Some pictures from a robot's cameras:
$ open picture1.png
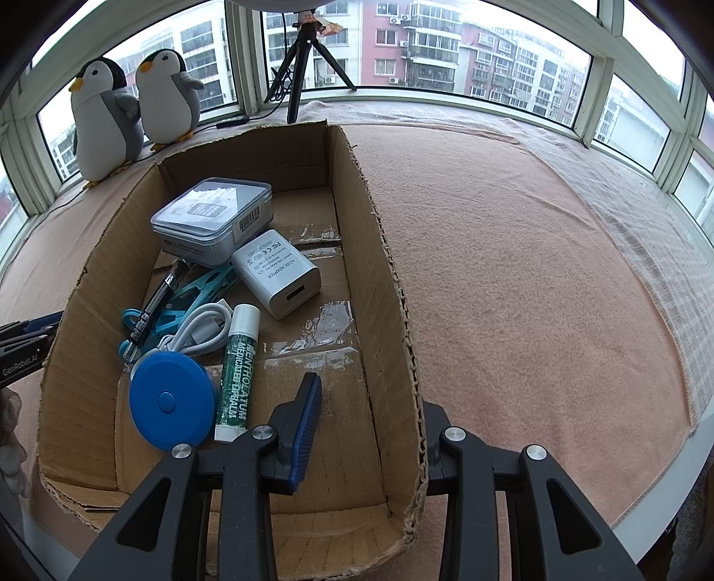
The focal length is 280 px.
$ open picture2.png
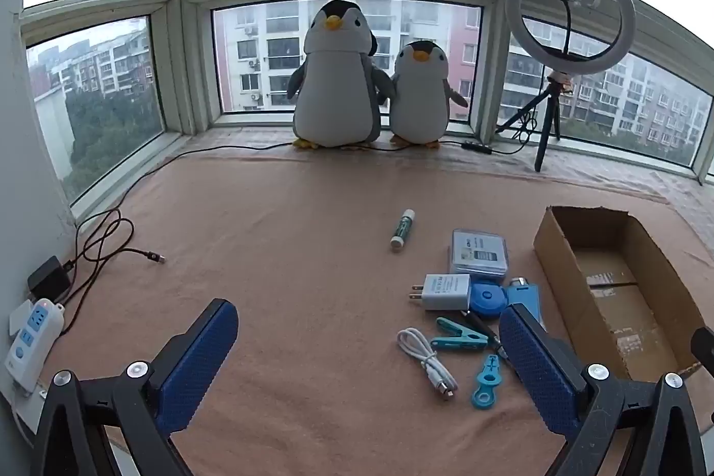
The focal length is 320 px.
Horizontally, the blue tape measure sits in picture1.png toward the left.
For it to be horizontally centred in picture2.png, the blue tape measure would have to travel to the left.
